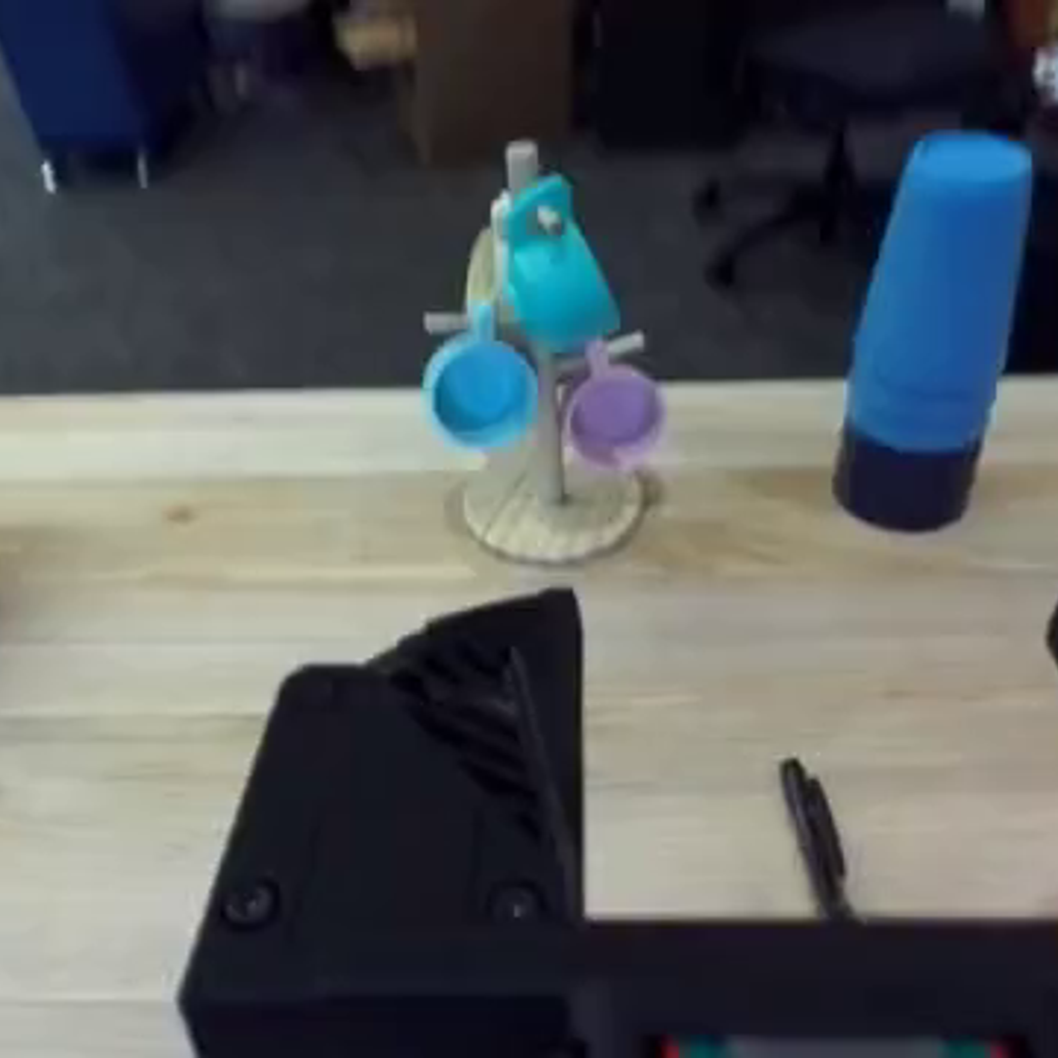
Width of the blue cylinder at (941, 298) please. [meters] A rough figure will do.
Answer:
0.07 meters.
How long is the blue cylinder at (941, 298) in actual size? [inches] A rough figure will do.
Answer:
8 inches.
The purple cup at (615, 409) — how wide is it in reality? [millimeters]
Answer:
54 millimeters.
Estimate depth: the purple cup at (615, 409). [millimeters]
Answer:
575 millimeters.
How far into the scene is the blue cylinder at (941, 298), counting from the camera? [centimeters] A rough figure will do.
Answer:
50 centimeters.
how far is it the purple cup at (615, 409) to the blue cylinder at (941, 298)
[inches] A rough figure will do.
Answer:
7 inches.
